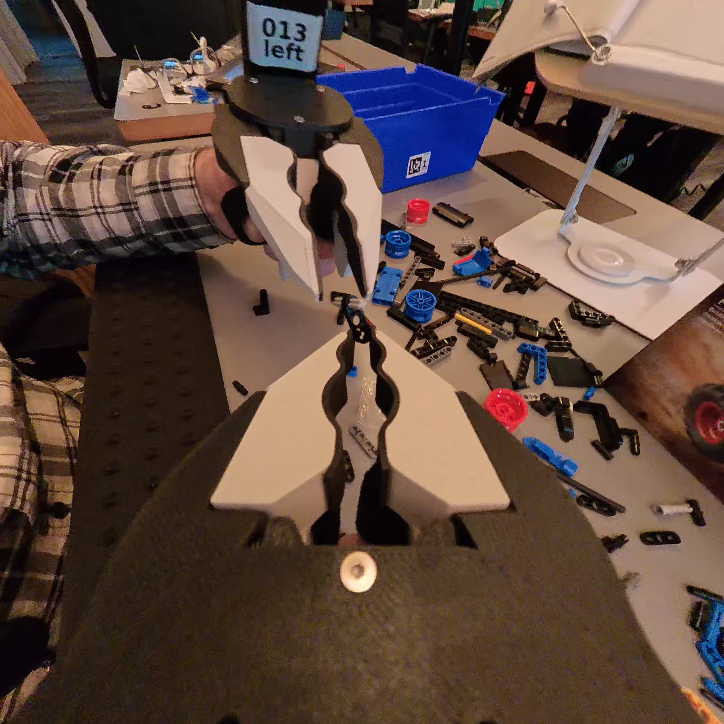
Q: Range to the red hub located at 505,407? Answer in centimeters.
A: It's roughly 24.1 cm from the lens.
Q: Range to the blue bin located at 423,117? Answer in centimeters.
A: It's roughly 40.5 cm from the lens.
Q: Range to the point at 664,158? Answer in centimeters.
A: It's roughly 154.5 cm from the lens.
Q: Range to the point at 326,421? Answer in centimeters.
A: It's roughly 8.3 cm from the lens.
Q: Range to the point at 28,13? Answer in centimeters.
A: It's roughly 381.1 cm from the lens.
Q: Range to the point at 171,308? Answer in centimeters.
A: It's roughly 28.9 cm from the lens.
